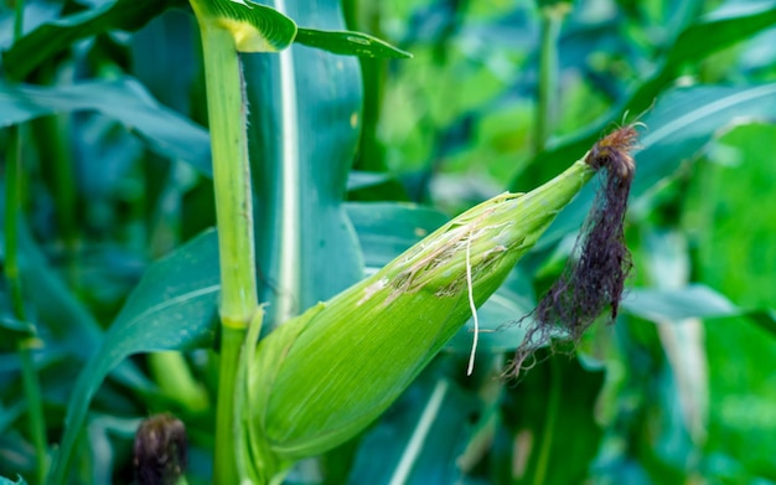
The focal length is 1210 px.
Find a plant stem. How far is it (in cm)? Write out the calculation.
Pixel: (231, 177)
Edge pixels: (216, 26), (243, 329)
Apparent span = sqrt((243 - 216)^2 + (329 - 26)^2) = 304 px
Real span ≈ 17.1 cm
Depth = focal length * real span / apparent span = 1210 * 17.1 / 304 = 68.1 cm
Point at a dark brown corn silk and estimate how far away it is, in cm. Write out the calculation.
Pixel: (589, 254)
Edge pixels: (515, 373), (634, 125)
Apparent span = sqrt((634 - 515)^2 + (373 - 125)^2) = 275 px
Real span ≈ 15.0 cm
Depth = focal length * real span / apparent span = 1210 * 15.0 / 275 = 66.0 cm
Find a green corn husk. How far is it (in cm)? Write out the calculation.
Pixel: (388, 325)
Edge pixels: (252, 439), (584, 164)
Apparent span = sqrt((584 - 252)^2 + (439 - 164)^2) = 431 px
Real span ≈ 23.9 cm
Depth = focal length * real span / apparent span = 1210 * 23.9 / 431 = 67.1 cm
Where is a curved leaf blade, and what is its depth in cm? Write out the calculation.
Pixel: (348, 44)
Edge pixels: (296, 35), (412, 55)
Apparent span = sqrt((412 - 296)^2 + (55 - 35)^2) = 118 px
Real span ≈ 6.5 cm
Depth = focal length * real span / apparent span = 1210 * 6.5 / 118 = 66.7 cm
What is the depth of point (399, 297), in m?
0.649
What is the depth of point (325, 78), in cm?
80.6
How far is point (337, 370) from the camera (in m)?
0.683
